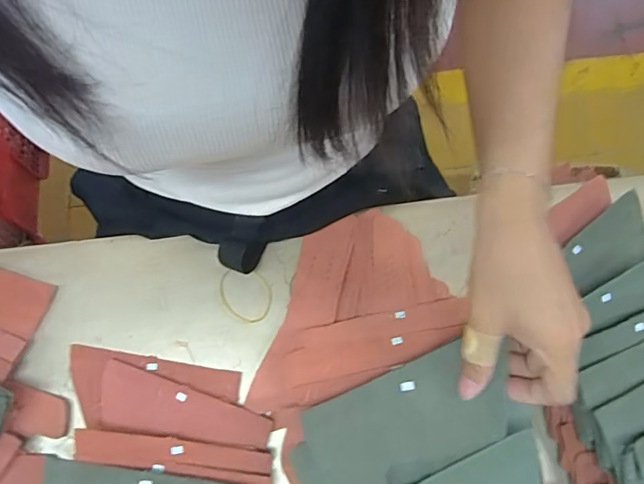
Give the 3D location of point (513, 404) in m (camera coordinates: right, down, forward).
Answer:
(0.125, 0.106, 0.320)

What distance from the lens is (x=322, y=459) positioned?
0.339m

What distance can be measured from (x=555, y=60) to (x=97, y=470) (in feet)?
1.415

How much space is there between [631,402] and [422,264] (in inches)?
7.36

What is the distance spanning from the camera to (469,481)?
316 mm

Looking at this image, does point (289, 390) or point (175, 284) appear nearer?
point (289, 390)

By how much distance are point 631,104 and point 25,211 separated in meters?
1.656

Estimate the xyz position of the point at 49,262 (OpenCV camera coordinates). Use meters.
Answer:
(-0.245, 0.018, 0.441)

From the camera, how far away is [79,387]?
0.406 meters

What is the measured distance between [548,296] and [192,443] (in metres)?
0.278

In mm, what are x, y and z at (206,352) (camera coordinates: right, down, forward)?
(-99, 95, 420)

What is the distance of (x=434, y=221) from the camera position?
1.527ft

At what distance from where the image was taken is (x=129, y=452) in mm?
366

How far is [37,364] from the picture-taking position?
1.346ft

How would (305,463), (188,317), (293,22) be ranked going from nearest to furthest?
(293,22) < (305,463) < (188,317)

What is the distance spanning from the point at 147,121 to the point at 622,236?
1.392 ft

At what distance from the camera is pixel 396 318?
39.8 cm

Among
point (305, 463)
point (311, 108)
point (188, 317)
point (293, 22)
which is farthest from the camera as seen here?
point (188, 317)

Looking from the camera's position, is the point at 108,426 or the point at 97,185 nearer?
the point at 108,426

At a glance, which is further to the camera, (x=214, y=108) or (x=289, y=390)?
(x=289, y=390)

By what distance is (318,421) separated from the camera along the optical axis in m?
0.352

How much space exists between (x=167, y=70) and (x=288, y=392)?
0.255 meters

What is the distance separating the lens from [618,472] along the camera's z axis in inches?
13.98
